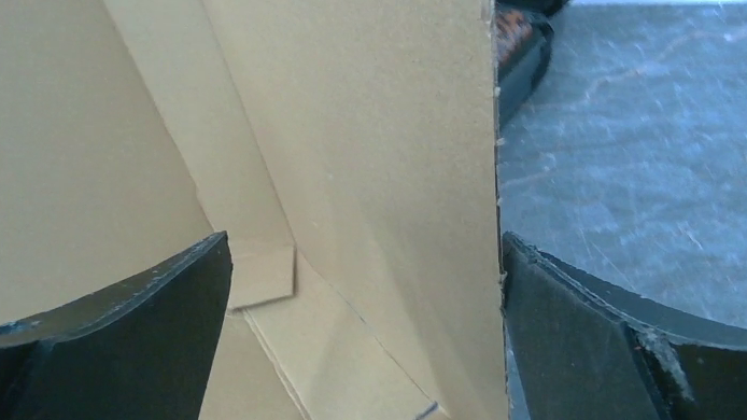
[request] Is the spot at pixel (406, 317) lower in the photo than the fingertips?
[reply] Yes.
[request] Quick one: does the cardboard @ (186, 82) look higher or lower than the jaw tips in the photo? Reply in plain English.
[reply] In the photo, the cardboard @ (186, 82) appears higher than the jaw tips.
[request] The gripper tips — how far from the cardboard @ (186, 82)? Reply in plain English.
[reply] The straight-line distance between the gripper tips and the cardboard @ (186, 82) is 0.217 metres.
